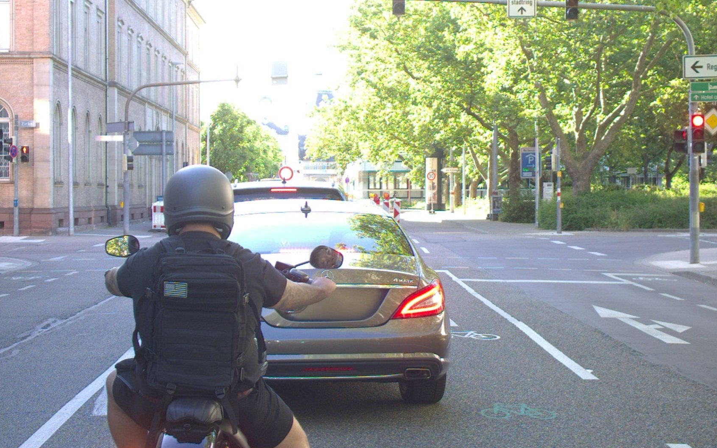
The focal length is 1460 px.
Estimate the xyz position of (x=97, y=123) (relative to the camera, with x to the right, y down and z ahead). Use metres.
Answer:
(-9.88, -3.79, 55.02)

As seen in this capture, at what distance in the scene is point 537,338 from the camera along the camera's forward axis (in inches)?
593

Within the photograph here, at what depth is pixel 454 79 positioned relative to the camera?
229ft

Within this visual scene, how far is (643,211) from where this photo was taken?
53.3 meters

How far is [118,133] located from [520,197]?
21969 millimetres

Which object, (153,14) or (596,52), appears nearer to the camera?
(596,52)

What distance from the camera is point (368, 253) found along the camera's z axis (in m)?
9.92

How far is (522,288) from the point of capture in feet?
75.6

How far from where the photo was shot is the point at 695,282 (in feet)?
83.1

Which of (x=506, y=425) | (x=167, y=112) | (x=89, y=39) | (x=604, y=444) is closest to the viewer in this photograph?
(x=604, y=444)

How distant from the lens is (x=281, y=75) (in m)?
51.7

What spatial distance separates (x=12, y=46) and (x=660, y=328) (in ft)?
117

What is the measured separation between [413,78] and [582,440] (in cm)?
6906

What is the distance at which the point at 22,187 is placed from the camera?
48236 mm

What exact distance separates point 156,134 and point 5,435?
184 ft

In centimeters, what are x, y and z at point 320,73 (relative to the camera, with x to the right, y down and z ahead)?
(-135, -532, 5169)

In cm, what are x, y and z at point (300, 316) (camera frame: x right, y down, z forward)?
(-21, 33, 533)

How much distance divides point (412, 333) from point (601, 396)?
90.9 inches

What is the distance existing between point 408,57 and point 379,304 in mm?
67643

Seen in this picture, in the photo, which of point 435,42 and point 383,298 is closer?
point 383,298

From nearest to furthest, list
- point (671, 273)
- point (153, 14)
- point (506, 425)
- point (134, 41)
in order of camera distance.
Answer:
point (506, 425)
point (671, 273)
point (134, 41)
point (153, 14)

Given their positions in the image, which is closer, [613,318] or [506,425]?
[506,425]

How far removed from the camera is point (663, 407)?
34.2 feet
